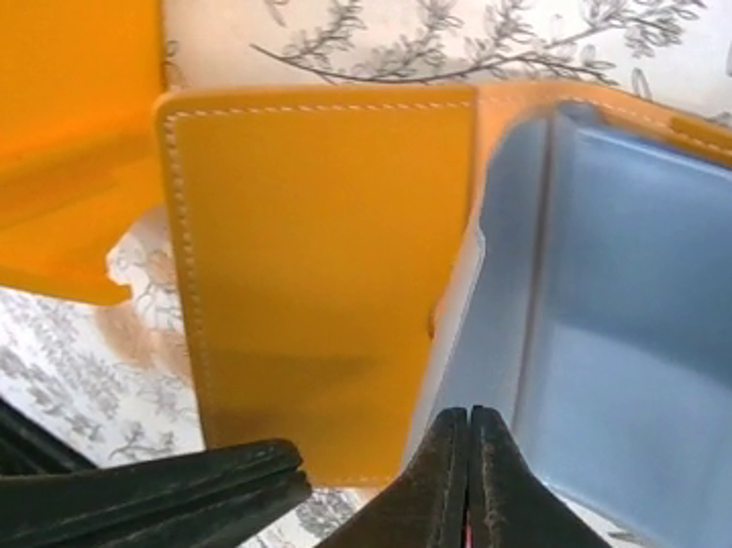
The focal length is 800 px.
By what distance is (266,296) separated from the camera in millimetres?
169

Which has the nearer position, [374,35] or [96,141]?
[374,35]

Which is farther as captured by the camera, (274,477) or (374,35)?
(374,35)

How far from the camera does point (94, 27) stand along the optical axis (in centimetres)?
22.5

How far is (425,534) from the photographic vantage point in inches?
3.36

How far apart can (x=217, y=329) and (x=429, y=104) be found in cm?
6.5

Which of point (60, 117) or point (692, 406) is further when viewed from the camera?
point (60, 117)

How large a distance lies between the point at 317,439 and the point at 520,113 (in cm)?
8.7

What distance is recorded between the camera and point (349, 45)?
0.20m

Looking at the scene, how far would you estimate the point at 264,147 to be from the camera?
0.15m

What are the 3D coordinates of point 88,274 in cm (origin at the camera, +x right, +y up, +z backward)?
(-8.6, -0.1, -26.4)

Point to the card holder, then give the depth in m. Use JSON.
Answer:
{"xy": [598, 314], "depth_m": 0.164}

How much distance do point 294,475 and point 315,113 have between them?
68 millimetres

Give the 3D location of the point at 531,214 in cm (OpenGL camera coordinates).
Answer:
(3.4, 1.2, -16.3)

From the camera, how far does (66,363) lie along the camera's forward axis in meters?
0.41

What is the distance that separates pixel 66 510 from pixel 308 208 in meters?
0.07

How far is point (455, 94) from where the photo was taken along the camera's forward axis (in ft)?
0.49

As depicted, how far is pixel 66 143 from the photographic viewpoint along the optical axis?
22.8 centimetres
